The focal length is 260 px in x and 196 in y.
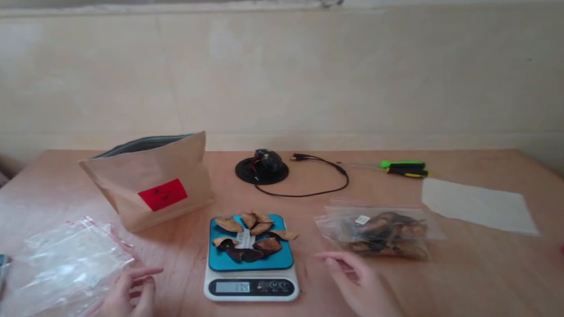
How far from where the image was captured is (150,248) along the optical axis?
0.393 m

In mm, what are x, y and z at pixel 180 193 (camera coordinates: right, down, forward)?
(-166, 74, 398)

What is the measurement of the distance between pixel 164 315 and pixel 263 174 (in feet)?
1.274

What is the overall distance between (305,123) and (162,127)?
0.349 meters

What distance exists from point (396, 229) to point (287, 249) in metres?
0.171

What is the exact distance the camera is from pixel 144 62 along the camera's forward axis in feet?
1.630

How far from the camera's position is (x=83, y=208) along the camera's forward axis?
1.509 ft

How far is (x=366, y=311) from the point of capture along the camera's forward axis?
0.281m

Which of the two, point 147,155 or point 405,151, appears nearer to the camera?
point 147,155

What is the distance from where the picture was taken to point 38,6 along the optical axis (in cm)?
42.3

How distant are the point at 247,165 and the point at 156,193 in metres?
0.276

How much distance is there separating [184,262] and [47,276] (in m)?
0.202

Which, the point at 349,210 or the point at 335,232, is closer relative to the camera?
the point at 335,232

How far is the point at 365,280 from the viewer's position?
1.005 ft

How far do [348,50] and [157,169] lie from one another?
458 mm

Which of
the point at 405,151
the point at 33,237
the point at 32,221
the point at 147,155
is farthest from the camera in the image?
the point at 405,151

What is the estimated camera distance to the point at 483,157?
0.789m

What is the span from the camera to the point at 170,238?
415mm

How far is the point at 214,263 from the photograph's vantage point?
0.359 metres

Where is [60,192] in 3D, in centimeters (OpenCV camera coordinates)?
(-47.6, 9.2, 48.0)

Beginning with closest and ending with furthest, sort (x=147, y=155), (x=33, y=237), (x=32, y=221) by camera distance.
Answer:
(x=147, y=155) → (x=33, y=237) → (x=32, y=221)

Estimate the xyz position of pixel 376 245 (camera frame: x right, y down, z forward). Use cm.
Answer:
(14.4, 18.2, 42.5)
